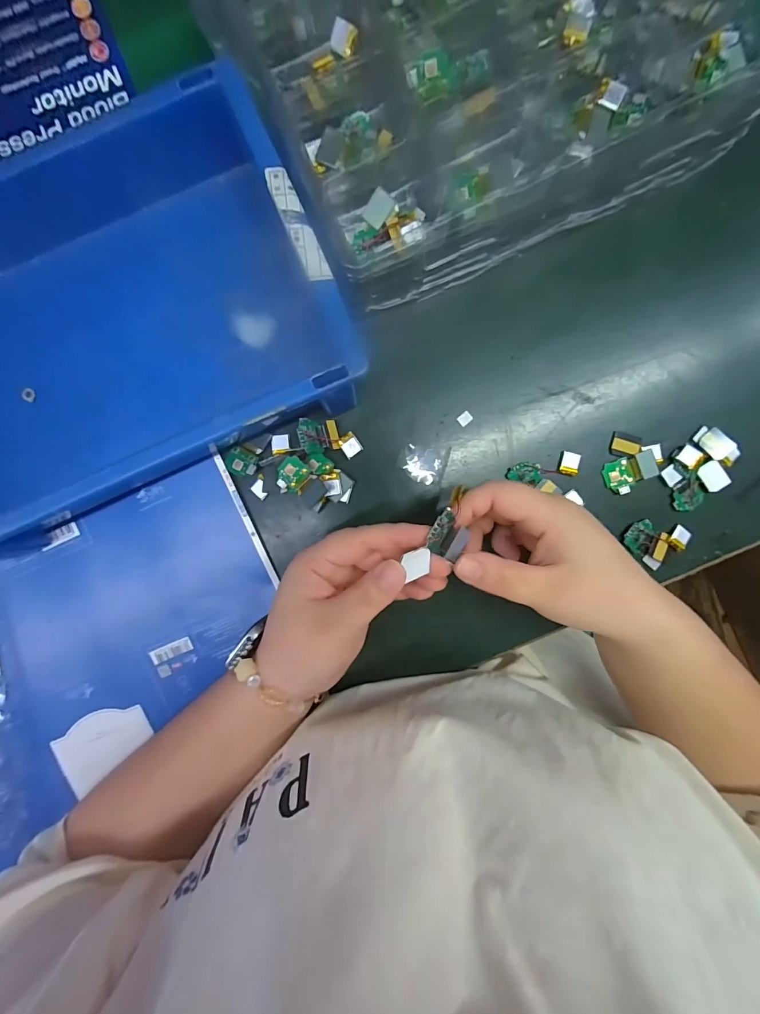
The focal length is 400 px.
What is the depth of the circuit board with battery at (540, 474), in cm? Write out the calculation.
Opposite edges: (504, 477), (581, 457)
Physical size ≈ 6.1 cm
Size in pixels = √((581 − 504)² + (477 − 457)²) = 80 px
Distance = focal length × physical size / size in pixels = 400 × 6.1 / 80 = 30.5 cm
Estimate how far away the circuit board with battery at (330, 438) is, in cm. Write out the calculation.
Opposite edges: (297, 436), (360, 443)
Physical size ≈ 4.7 cm
Size in pixels = √((360 − 297)² + (443 − 436)²) = 63 px
Distance = focal length × physical size / size in pixels = 400 × 4.7 / 63 = 29.8 cm
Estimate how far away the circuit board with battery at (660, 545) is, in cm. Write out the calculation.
Opposite edges: (636, 560), (680, 524)
Physical size ≈ 4.4 cm
Size in pixels = √((680 − 636)² + (560 − 524)²) = 57 px
Distance = focal length × physical size / size in pixels = 400 × 4.4 / 57 = 30.9 cm
